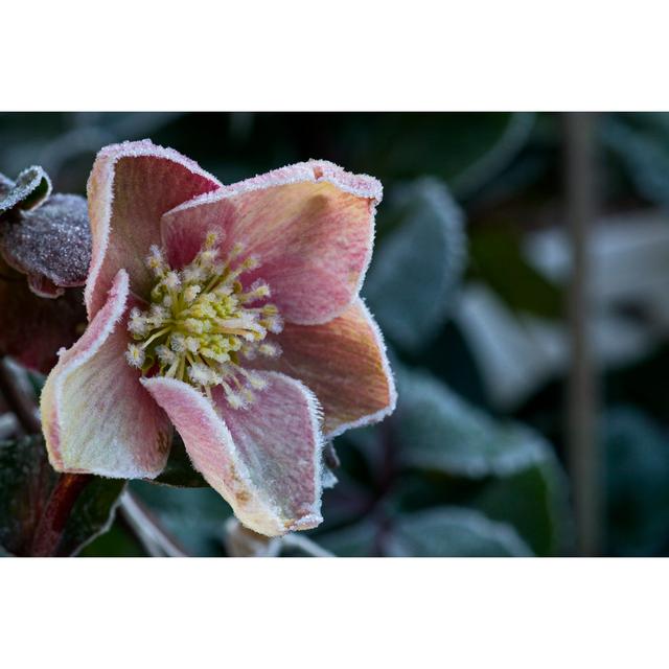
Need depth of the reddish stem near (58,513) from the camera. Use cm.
about 26.0 cm
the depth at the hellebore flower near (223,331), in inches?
about 10.2 in
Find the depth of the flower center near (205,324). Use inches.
about 10.2 in
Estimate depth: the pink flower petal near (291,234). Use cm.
about 25.5 cm
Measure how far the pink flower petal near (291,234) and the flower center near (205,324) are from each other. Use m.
about 0.021 m
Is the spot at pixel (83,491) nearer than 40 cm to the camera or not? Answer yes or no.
yes
